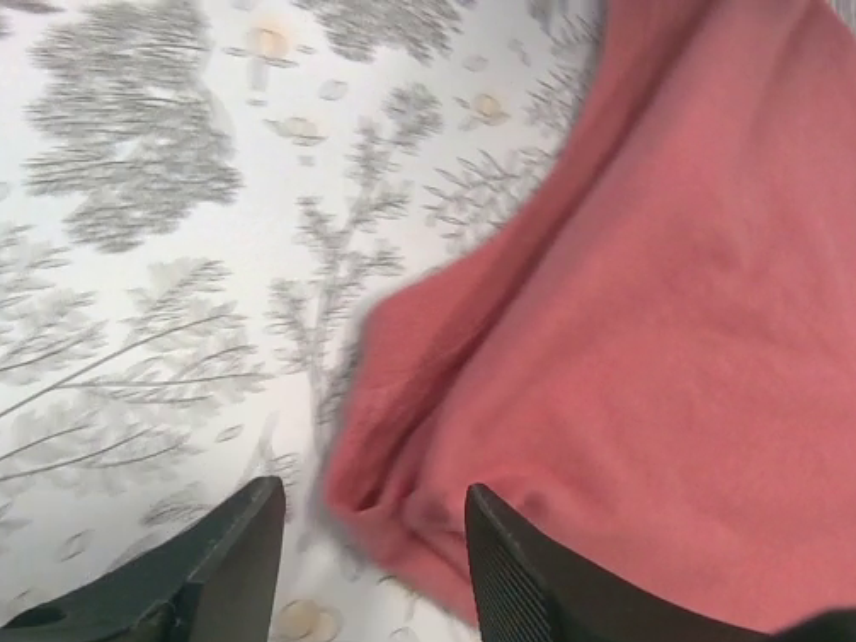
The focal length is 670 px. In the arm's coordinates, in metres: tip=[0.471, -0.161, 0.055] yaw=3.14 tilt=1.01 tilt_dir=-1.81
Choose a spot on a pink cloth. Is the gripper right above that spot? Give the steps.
Pink cloth: pixel (681, 361)
Where the gripper would land: (325, 491)
Gap right in the picture ~ 0.116 m
Gap up in the picture ~ 0.040 m
Picture right, in the arm's axes = (cos(yaw), sin(yaw)) = (cos(3.14), sin(3.14)) = (-1.000, 0.002)
Picture up, in the arm's axes = (-sin(yaw), cos(yaw)) = (-0.002, -1.000)
Move = gap right * picture right + gap up * picture up = 0.116 * (-1.000, 0.002) + 0.040 * (-0.002, -1.000) = (-0.116, -0.040) m
Target = tip + move = (0.471, -0.161) + (-0.116, -0.040) = (0.355, -0.201) m
Length of the move = sqrt((-0.116)**2 + (-0.040)**2) = 0.123 m
Lined up (within 0.02 m)? 0.123 >= 0.02, so no
